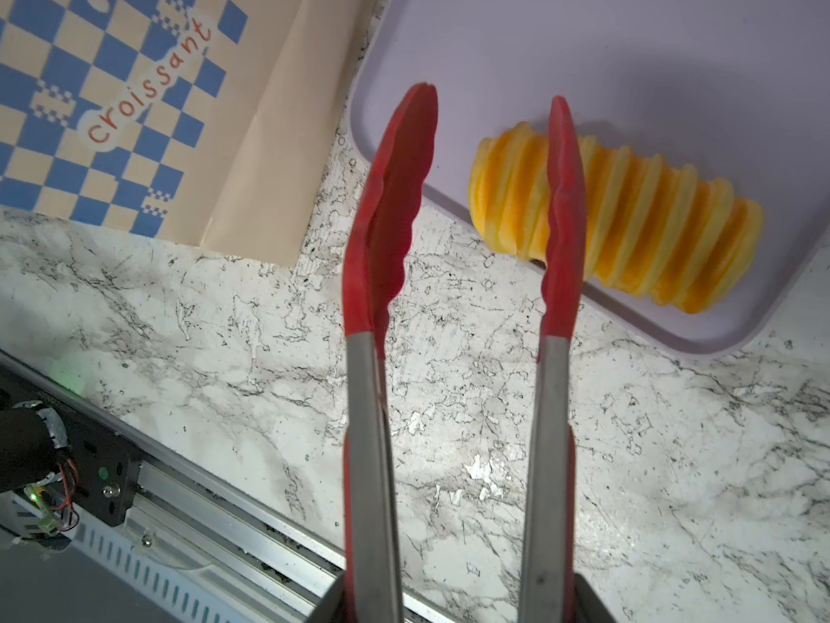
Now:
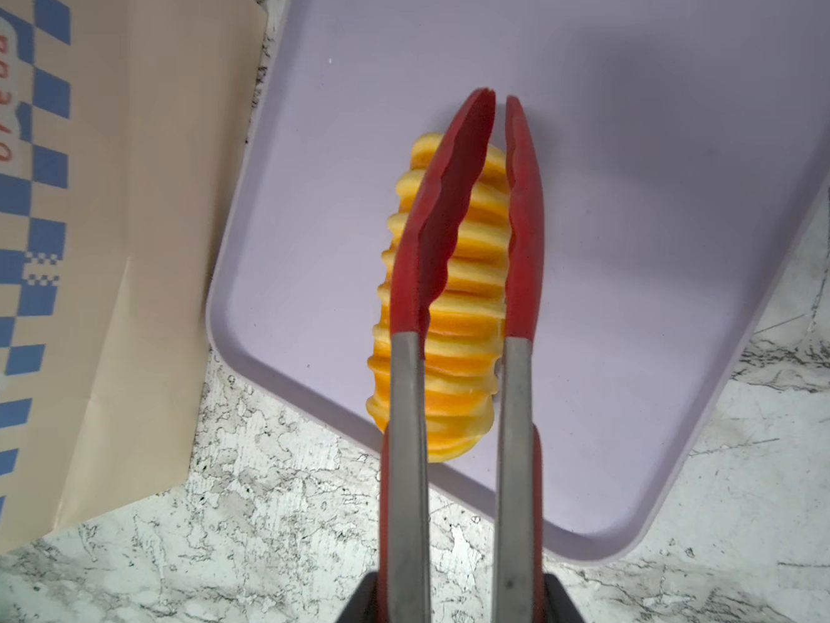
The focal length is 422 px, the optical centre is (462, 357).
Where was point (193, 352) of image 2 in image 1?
[324, 130]
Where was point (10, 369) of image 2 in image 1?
[222, 21]
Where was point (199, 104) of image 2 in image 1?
out of view
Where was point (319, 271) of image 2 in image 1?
[461, 55]
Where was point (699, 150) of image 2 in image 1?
out of view
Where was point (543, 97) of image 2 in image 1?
out of view
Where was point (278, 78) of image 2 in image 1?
out of view
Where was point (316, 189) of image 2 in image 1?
out of view
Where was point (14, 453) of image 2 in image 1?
[203, 118]
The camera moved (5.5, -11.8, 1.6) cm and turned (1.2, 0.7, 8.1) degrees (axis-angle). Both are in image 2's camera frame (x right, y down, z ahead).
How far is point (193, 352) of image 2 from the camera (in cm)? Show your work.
Same point in image 1: (324, 130)
Lens distortion: small, but non-square pixels can throw off triangulation
Depth by eye: about 25.5 cm
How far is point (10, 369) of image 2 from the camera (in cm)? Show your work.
Same point in image 1: (222, 21)
Lens distortion: small, but non-square pixels can throw off triangulation
Depth by eye: about 16.4 cm
